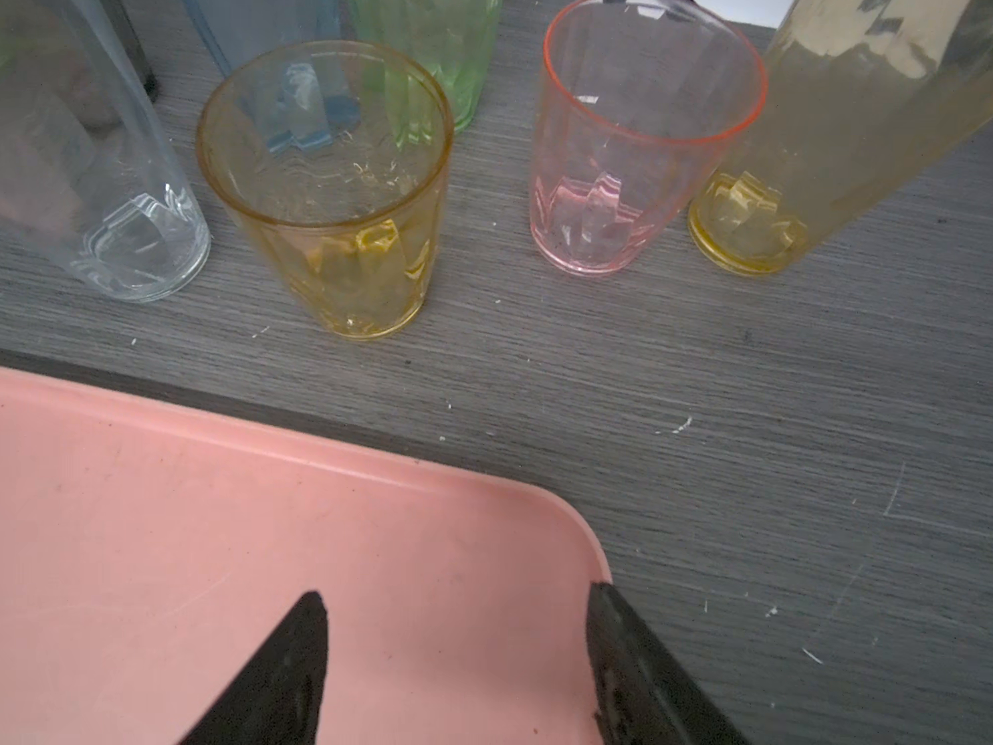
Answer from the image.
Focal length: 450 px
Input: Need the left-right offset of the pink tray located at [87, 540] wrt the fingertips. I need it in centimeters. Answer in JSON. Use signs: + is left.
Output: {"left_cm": 14.4}
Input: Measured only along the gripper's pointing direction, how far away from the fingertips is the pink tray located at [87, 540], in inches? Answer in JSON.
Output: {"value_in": 2.6}
